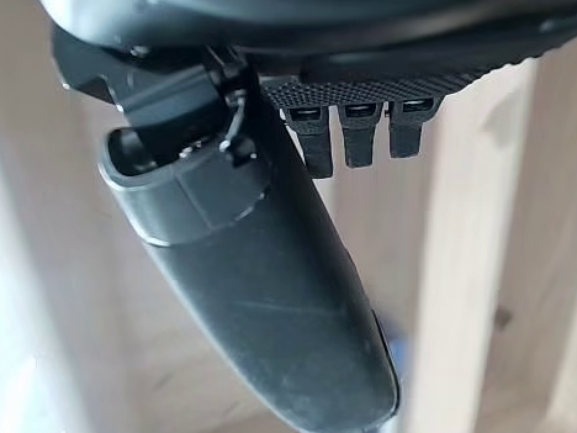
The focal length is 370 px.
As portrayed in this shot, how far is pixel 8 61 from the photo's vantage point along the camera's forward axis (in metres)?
0.230

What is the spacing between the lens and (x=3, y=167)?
24.3 centimetres

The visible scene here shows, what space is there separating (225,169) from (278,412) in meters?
0.061

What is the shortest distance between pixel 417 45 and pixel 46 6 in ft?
0.161

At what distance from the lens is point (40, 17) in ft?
0.749

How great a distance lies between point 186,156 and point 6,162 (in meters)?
0.248

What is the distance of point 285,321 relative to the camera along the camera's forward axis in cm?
7.1

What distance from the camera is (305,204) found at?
0.213ft

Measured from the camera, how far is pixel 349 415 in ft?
0.281

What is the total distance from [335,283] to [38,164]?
26.4 centimetres

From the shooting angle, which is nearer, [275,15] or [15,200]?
[275,15]

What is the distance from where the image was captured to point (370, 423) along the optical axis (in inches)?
3.55

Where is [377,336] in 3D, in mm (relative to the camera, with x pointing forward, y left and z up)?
(86, -20, -27)

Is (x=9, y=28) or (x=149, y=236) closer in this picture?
(x=149, y=236)

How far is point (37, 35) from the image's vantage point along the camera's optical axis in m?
0.236

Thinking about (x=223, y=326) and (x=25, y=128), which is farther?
(x=25, y=128)

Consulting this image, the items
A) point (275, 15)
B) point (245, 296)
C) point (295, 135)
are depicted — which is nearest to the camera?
point (275, 15)

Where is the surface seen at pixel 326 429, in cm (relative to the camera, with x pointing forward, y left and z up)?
(8.9, -0.9, -5.0)

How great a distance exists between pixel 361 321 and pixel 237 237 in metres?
0.034

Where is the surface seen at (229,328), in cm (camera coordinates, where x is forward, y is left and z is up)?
(7.1, 1.1, -2.1)

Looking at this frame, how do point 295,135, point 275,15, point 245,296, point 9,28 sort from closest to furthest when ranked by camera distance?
point 275,15 → point 245,296 → point 295,135 → point 9,28

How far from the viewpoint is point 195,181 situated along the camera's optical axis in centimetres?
5.7

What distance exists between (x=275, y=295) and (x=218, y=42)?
0.042 m
